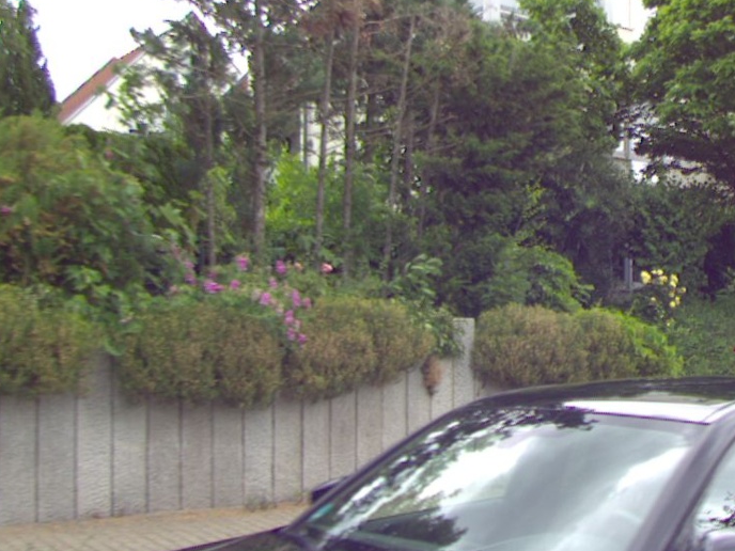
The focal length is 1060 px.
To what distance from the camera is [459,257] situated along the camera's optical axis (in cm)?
1085

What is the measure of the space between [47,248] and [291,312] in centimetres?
197

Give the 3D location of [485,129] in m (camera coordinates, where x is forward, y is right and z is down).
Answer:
(10.89, 1.24, -1.43)

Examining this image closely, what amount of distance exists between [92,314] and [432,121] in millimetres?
3910

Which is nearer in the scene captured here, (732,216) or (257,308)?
(257,308)

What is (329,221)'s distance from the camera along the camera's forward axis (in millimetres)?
10751

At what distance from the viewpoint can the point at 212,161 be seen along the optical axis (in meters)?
9.46

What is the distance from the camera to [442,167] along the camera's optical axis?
10825mm

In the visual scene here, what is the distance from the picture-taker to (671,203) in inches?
667

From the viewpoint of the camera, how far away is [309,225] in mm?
10181

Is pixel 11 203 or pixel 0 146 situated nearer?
pixel 11 203

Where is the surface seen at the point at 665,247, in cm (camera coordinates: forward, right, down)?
(1696, 488, -46)

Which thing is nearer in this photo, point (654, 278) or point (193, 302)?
point (193, 302)

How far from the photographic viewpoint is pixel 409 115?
34.4 feet

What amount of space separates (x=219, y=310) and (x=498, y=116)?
397cm

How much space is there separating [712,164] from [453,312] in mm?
9913

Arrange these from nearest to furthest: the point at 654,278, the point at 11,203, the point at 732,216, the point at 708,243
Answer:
the point at 11,203
the point at 654,278
the point at 708,243
the point at 732,216

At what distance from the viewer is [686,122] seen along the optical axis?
16428mm

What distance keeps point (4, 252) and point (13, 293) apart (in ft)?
2.89

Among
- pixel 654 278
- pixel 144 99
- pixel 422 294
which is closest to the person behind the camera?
pixel 144 99

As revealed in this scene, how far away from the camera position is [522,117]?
10.9m

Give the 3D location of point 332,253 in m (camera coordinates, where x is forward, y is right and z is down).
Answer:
(10.40, -0.31, -0.20)

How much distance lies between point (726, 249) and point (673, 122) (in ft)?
16.0
